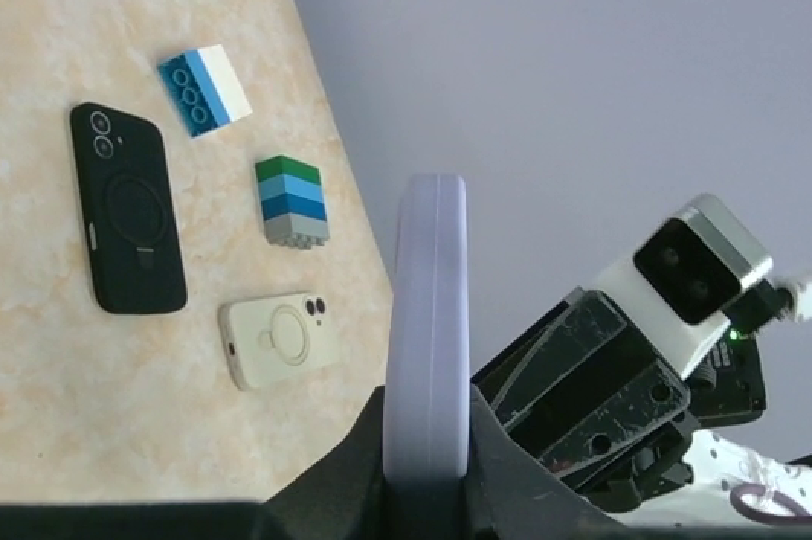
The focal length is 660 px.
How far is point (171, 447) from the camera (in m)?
0.48
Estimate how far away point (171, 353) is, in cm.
49.5
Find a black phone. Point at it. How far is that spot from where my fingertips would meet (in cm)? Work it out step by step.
Where the fingertips would meet: pixel (430, 398), depth ≈ 14.9 cm
Black phone: pixel (125, 191), depth ≈ 47.3 cm
Forward = object depth - fingertip depth = 47.3 - 14.9 = 32.4 cm
Right of the fingertips ≈ -21.9 cm
Down from the fingertips ≈ -10.7 cm
Total distance = sqrt(forward^2 + right^2 + down^2) = sqrt(32.4^2 + (-21.9)^2 + (-10.7)^2) = 40.5 cm
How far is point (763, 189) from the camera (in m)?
0.72
